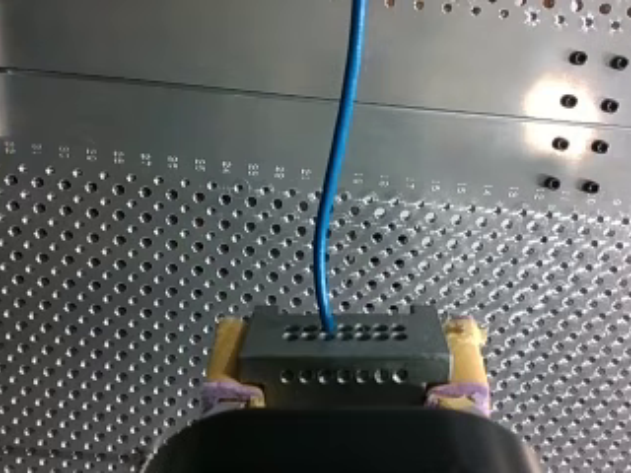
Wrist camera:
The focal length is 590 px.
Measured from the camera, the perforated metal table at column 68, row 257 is 47.8 centimeters away.
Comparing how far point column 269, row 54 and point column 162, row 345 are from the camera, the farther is point column 162, row 345.
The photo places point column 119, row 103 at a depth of 44.0 centimeters.
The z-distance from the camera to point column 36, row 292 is 48.4 centimeters.
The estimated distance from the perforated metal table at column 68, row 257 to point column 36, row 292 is 4.0 centimeters.
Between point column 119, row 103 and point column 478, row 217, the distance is 28.1 centimeters.
